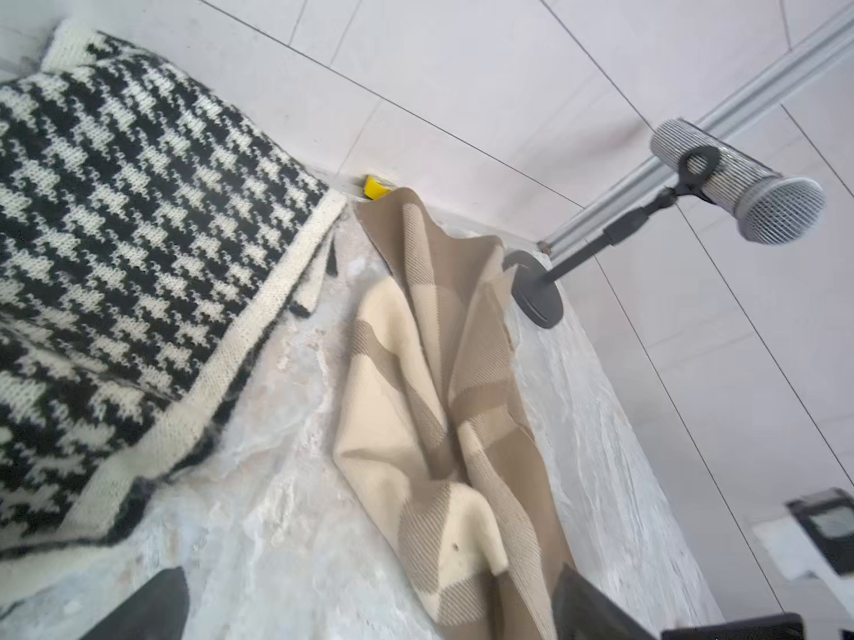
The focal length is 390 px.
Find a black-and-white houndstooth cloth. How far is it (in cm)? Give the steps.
Pixel: (81, 231)
Endpoints: (89, 32), (89, 561)
Span in the image = 561 - 32 = 529 px
True span ≈ 27.6 cm
Depth = focal length * true span / span in the image = 390 * 27.6 / 529 = 20.3 cm
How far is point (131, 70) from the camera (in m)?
0.240
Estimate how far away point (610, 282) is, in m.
0.632
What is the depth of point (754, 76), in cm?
46.1
